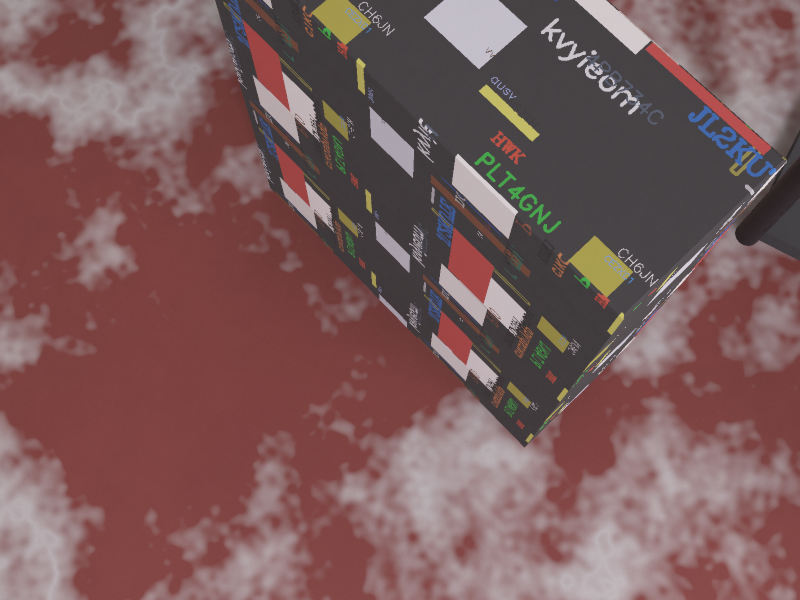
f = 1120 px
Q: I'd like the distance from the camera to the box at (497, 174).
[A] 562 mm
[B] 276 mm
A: [B] 276 mm
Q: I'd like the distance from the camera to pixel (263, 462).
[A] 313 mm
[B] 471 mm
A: [B] 471 mm
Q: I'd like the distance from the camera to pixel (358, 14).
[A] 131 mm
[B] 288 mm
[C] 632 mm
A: [B] 288 mm
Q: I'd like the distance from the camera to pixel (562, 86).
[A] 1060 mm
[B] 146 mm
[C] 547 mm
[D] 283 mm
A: [D] 283 mm
